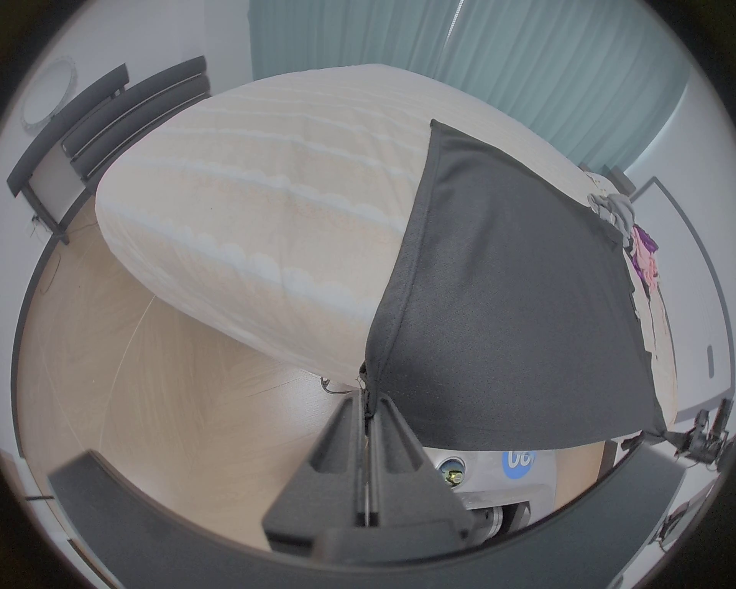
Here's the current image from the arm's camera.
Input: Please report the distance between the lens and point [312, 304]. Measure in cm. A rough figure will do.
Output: 13
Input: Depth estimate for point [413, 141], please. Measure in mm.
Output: 230
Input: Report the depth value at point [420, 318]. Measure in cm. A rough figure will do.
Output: 13
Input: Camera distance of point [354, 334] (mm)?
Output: 131
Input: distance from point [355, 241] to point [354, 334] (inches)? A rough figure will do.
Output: 3
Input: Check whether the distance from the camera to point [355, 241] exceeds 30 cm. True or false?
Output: False.
